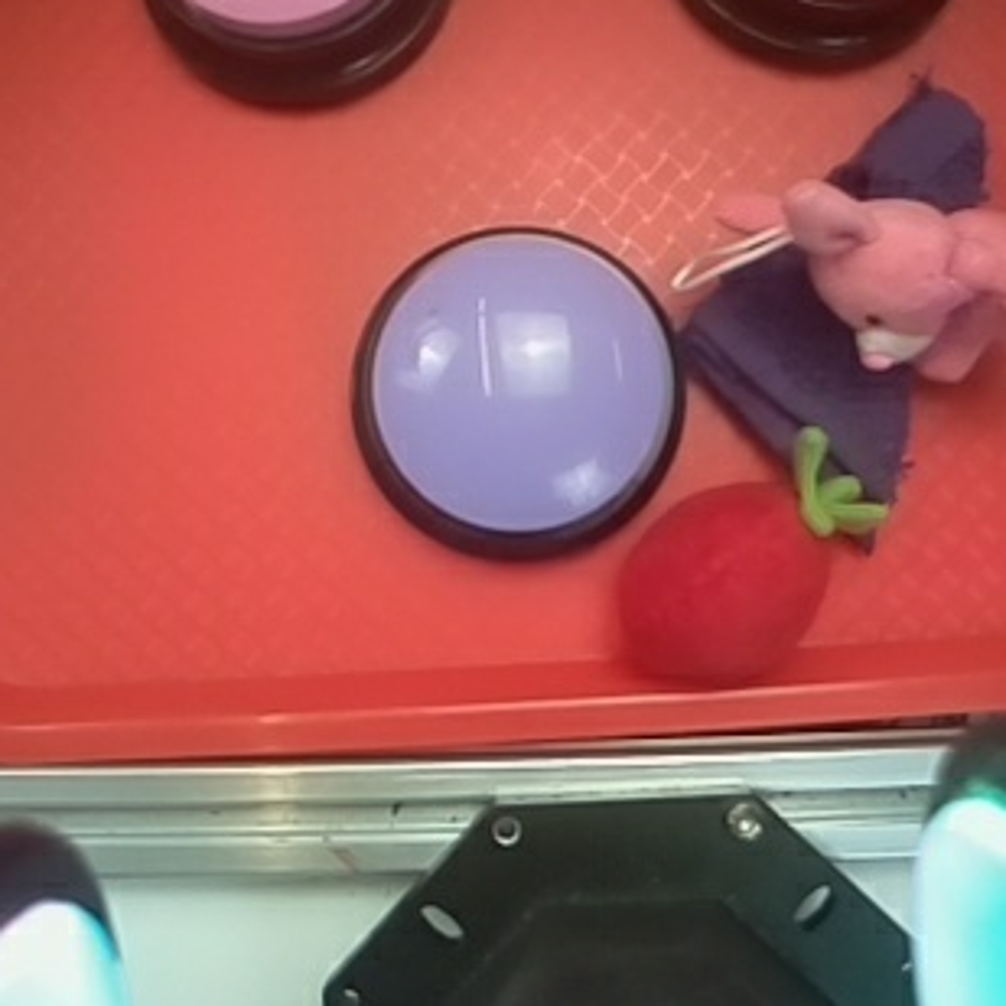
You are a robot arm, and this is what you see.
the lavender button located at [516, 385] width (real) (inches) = 3.1
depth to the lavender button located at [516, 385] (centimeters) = 25.6
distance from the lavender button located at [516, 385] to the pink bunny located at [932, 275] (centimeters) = 10.0
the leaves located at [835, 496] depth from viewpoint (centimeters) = 25.6
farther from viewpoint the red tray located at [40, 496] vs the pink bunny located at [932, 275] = red tray
